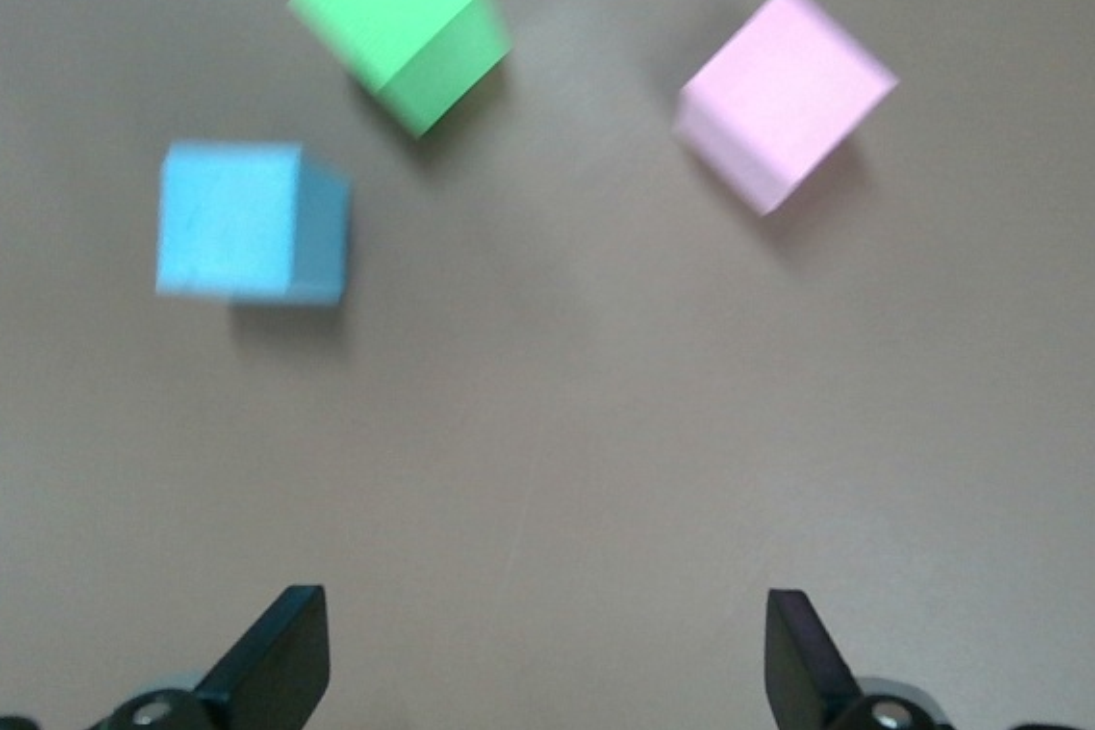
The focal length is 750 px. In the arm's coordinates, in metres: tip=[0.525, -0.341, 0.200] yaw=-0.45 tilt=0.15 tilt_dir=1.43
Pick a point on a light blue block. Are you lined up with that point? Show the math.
Light blue block: at (251, 214)
Going straight down, the gripper lands at: (592, 495)
Gap right in the image ≈ -0.142 m
Gap up in the image ≈ 0.131 m
Image right, in the arm's axes = (cos(yaw), sin(yaw)) = (cos(-0.45), sin(-0.45)) = (0.900, -0.435)
Image up, in the arm's axes = (-sin(yaw), cos(yaw)) = (0.435, 0.900)
Move = gap right * image right + gap up * image up = -0.142 * (0.900, -0.435) + 0.131 * (0.435, 0.900) = (-0.071, 0.180) m
Target = tip + move = (0.525, -0.341) + (-0.071, 0.180) = (0.454, -0.161) m
Distance to move = sqrt((-0.071)^2 + 0.180^2) = 0.193 m
Lined up (within 0.02 m)? 0.193 >= 0.02, so no
